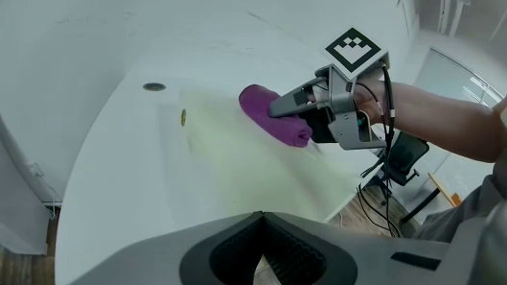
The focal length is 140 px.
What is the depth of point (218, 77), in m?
0.565
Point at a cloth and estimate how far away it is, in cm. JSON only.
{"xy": [292, 130], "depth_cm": 22.6}
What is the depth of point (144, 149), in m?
0.198
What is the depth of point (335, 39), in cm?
15.4
